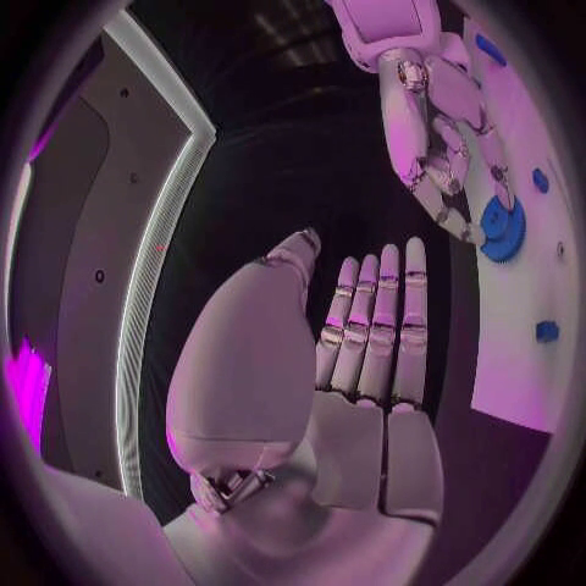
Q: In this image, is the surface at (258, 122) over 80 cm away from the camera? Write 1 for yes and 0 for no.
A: 1
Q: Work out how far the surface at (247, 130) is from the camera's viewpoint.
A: around 110.6 cm
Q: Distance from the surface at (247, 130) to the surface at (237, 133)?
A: around 11.7 cm
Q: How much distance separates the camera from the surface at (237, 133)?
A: around 115.3 cm
